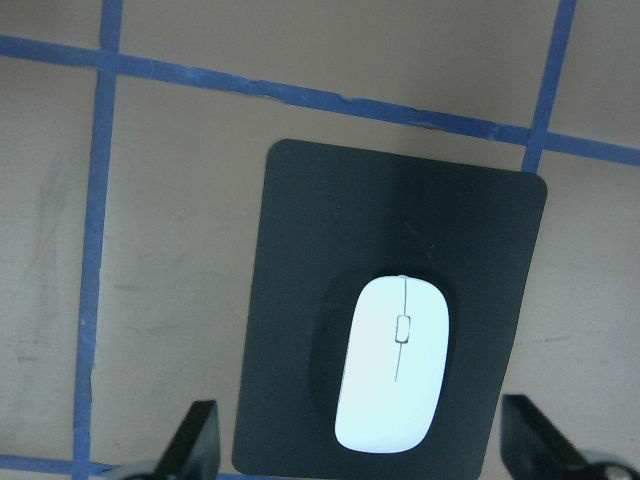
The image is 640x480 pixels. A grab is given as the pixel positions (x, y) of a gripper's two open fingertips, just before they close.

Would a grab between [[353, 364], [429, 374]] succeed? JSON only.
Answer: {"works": false, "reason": "too_narrow"}

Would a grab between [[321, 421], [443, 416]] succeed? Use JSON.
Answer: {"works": true}

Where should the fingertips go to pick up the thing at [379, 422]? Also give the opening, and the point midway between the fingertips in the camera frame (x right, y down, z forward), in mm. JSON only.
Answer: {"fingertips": [[325, 359], [457, 372]], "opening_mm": 84, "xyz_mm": [41, 79, 284]}

